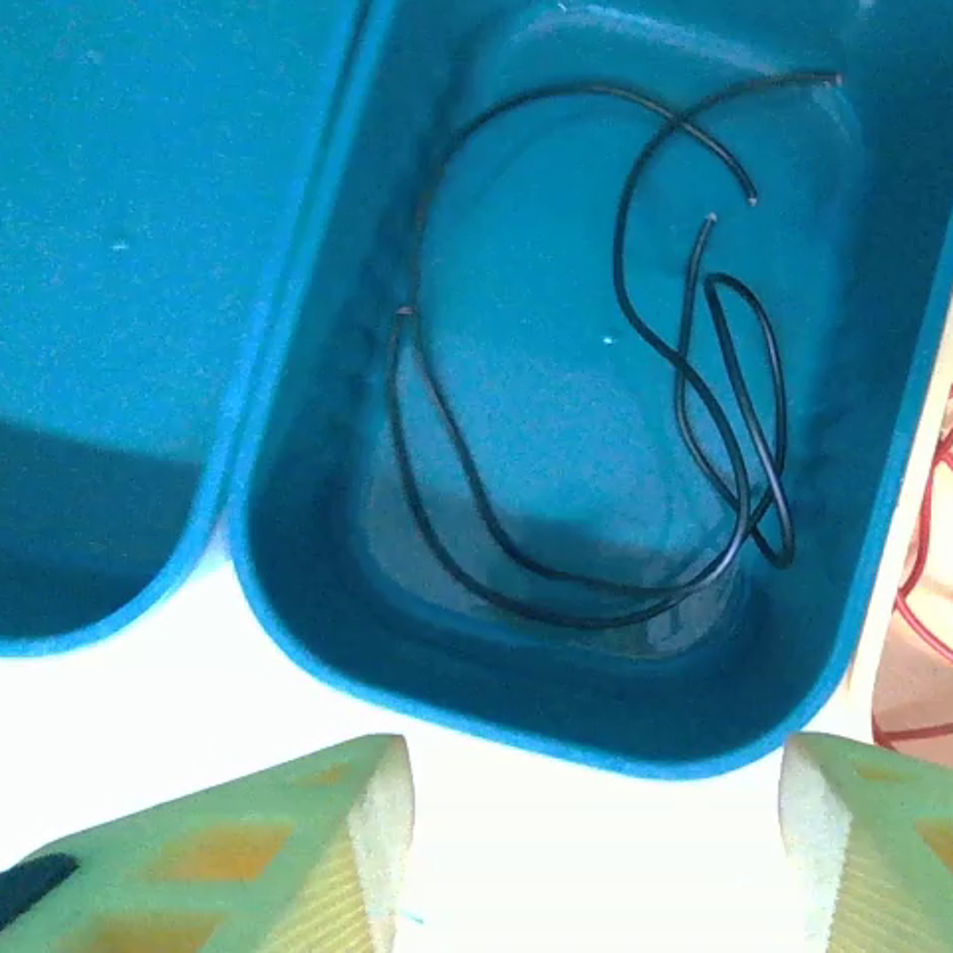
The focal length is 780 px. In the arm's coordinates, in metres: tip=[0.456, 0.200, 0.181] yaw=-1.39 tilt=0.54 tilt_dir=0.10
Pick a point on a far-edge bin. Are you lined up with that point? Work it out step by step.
Far-edge bin: pixel (543, 719)
Going straight down, the gripper lands at: (569, 633)
Error right in the picture ≈ -0.008 m
Error up in the picture ≈ -0.018 m
Picture right, in the arm's axes = (cos(yaw), sin(yaw)) = (cos(-1.39), sin(-1.39)) = (0.180, -0.984)
Picture up, in the arm's axes = (-sin(yaw), cos(yaw)) = (0.984, 0.180)
Move = error right · picture right + error up · picture up = -0.008 · (0.180, -0.984) + (-0.018) · (0.984, 0.180) = (-0.019, 0.005) m
Target = tip + move = (0.456, 0.200) + (-0.019, 0.005) = (0.437, 0.205) m
Length of the move = √((-0.019)² + 0.005²) = 0.01965 m
Lined up (within 0.02 m)? 0.01965 < 0.02, so yes
